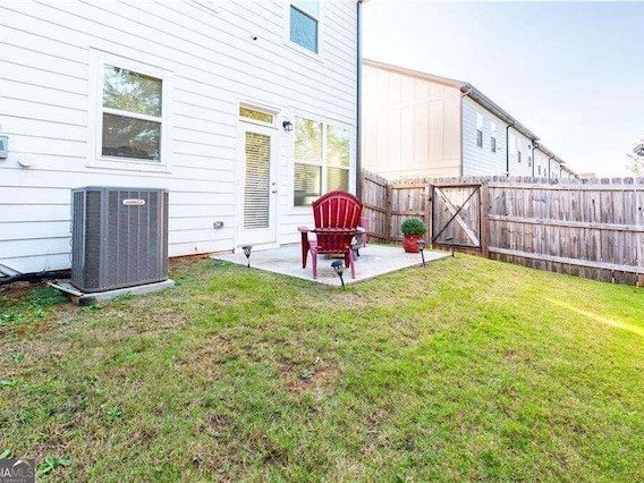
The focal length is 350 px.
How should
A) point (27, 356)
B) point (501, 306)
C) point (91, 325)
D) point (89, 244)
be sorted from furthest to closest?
1. point (501, 306)
2. point (89, 244)
3. point (91, 325)
4. point (27, 356)

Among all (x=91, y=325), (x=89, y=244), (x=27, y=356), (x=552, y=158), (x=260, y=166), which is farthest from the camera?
(x=552, y=158)

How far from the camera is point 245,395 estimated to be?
6.27 ft

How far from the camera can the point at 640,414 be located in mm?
2101

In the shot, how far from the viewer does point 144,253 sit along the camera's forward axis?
3356 mm

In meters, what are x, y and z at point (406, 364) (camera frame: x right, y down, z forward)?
(0.57, 0.83, 2.35)

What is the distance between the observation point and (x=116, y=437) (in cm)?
156

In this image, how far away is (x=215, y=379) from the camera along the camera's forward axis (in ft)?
6.70

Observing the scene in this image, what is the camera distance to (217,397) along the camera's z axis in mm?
1878

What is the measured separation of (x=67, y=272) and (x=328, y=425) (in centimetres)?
371

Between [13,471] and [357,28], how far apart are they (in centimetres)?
859

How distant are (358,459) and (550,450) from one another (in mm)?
978

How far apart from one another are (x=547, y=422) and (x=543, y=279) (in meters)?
4.42

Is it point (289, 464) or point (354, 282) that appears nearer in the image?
point (289, 464)

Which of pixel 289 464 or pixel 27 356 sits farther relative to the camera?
pixel 27 356

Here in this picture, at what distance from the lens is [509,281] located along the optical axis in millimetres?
4955

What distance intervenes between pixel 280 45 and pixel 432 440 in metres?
6.45

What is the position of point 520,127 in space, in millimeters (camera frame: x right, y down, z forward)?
(9352, -5356, 16444)

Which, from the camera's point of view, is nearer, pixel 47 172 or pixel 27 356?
pixel 27 356

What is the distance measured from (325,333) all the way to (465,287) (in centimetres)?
233

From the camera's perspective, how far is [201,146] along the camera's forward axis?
5.15 metres

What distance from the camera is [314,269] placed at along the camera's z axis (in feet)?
13.2

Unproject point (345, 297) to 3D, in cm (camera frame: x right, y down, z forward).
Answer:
(23, 55, 345)
